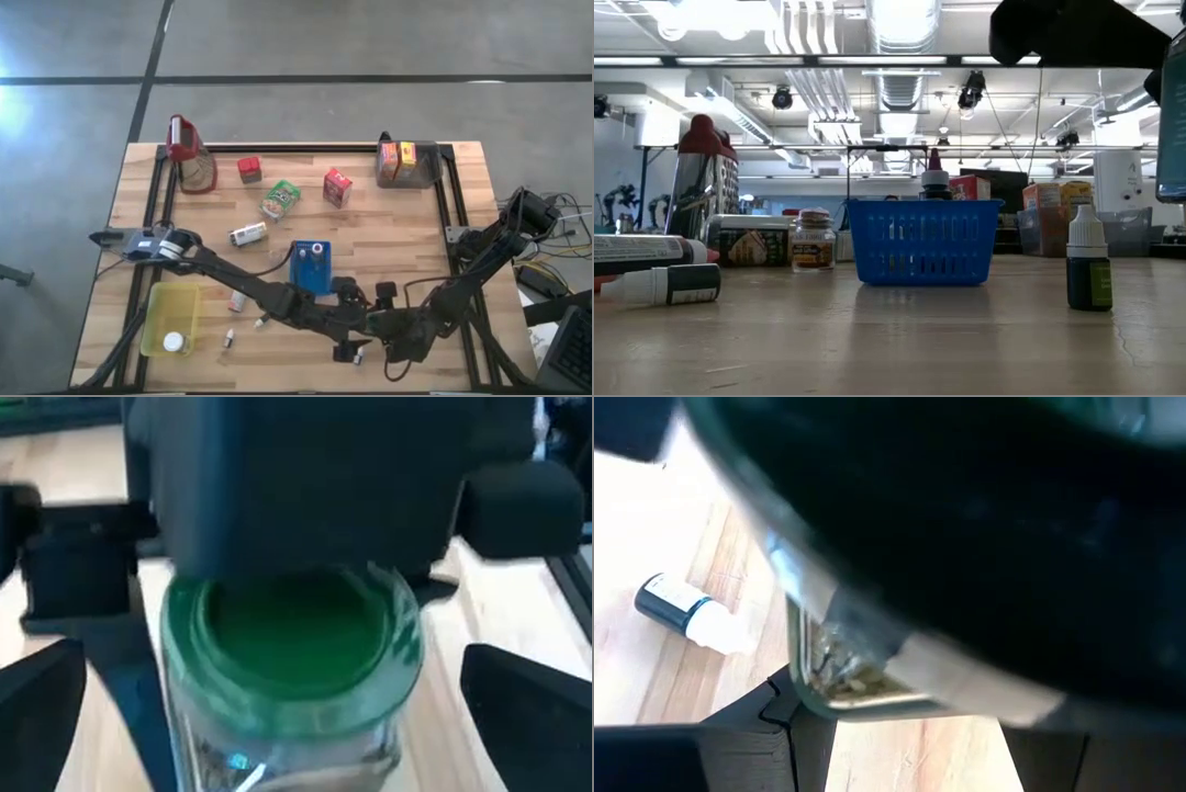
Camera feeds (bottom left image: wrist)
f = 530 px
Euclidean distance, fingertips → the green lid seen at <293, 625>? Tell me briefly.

The green lid seen at <293, 625> lies roughly 1.2in from the fingertips.

